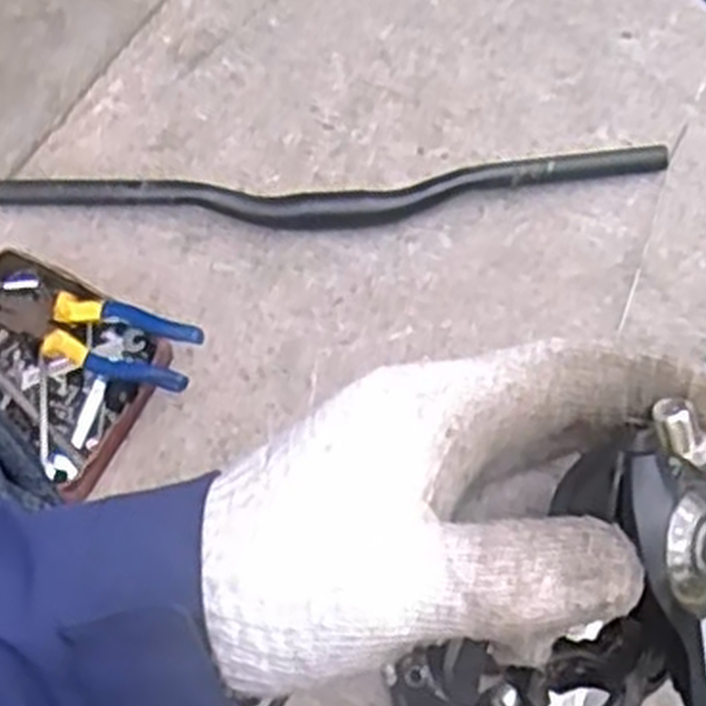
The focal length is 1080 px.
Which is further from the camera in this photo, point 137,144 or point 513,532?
point 137,144

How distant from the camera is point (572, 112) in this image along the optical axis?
36.23 inches

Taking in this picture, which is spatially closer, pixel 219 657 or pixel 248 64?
pixel 219 657

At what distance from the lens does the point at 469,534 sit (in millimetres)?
276

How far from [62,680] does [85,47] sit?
29.82 inches

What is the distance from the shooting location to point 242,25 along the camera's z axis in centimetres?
94.2

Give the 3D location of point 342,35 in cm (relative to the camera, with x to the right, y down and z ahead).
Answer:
(-0.9, -27.5, 93.6)

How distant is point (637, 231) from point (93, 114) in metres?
0.468

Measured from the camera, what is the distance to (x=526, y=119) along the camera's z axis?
0.918m

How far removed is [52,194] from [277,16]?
0.820ft

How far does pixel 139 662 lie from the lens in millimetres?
282

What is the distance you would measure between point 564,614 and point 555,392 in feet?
0.197

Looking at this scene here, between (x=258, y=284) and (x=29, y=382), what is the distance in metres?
0.196

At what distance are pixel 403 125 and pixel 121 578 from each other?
0.690 meters

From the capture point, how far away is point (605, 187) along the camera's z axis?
2.955ft

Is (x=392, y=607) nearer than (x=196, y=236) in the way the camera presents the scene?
Yes

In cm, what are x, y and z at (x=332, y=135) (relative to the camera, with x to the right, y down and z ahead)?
(-1.7, -18.4, 91.2)

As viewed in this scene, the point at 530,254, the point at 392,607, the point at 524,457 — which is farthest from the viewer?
the point at 530,254

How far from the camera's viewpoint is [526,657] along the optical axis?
0.301 m

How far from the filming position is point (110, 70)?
93.2 cm

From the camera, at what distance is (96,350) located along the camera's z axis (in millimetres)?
840

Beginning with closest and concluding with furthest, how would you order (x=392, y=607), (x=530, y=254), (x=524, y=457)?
(x=392, y=607)
(x=524, y=457)
(x=530, y=254)

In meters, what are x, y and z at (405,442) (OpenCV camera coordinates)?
(0.014, 0.024, 0.286)
